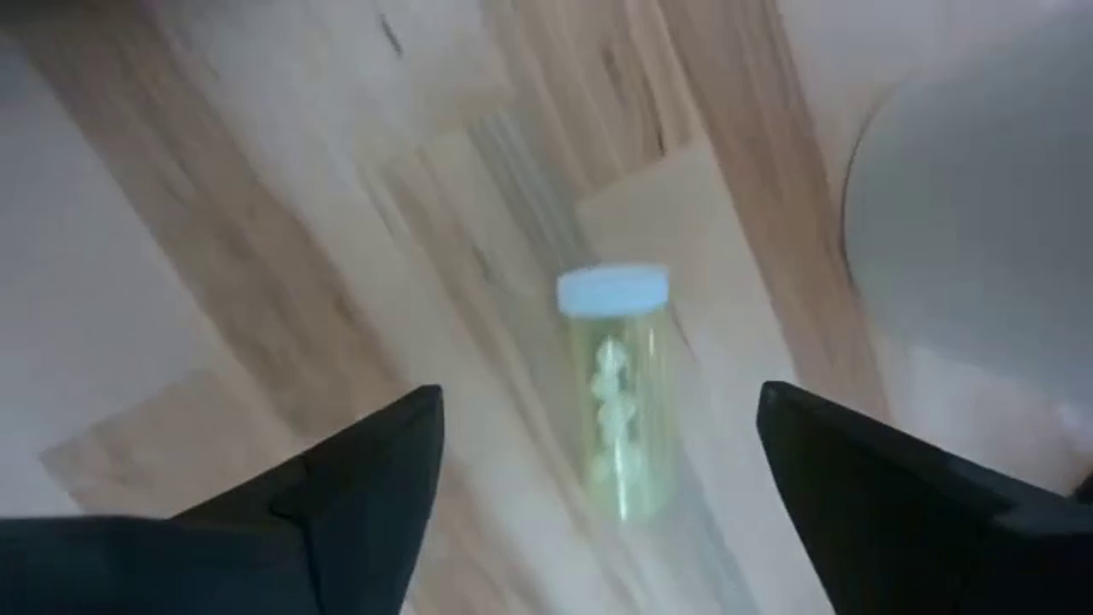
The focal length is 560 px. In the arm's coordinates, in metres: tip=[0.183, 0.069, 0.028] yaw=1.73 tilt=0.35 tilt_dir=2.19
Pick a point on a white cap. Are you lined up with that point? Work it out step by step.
White cap: at (613, 291)
Spot straight below the gripper: (542, 356)
Gap right in the image ≈ 0.018 m
Gap up in the image ≈ 0.017 m
Image right, in the arm's axes = (cos(yaw), sin(yaw)) = (cos(1.73), sin(1.73)) = (-0.159, 0.987)
Image up, in the arm's axes = (-sin(yaw), cos(yaw)) = (-0.987, -0.159)
Move = gap right × image right + gap up × image up = 0.018 × (-0.159, 0.987) + 0.017 × (-0.987, -0.159) = (-0.020, 0.015) m
Goal = tip + move = (0.183, 0.069) + (-0.020, 0.015) = (0.163, 0.084) m
Distance to move = √((-0.020)² + 0.015²) = 0.025 m
Lined up (within 0.02 m)? 0.025 ≥ 0.02, so no
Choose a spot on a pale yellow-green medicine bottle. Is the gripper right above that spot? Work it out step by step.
Pale yellow-green medicine bottle: at (619, 419)
Spot straight below the gripper: (542, 356)
Gap right in the image ≈ 0.022 m
Gap up in the image ≈ -0.021 m
Image right, in the arm's axes = (cos(yaw), sin(yaw)) = (cos(1.73), sin(1.73)) = (-0.159, 0.987)
Image up, in the arm's axes = (-sin(yaw), cos(yaw)) = (-0.987, -0.159)
Move = gap right × image right + gap up × image up = 0.022 × (-0.159, 0.987) + (-0.021) × (-0.987, -0.159) = (0.017, 0.025) m
Goal = tip + move = (0.183, 0.069) + (0.017, 0.025) = (0.200, 0.094) m
Distance to move = √(0.017² + 0.025²) = 0.030 m
Lined up (within 0.02 m)? 0.030 ≥ 0.02, so no
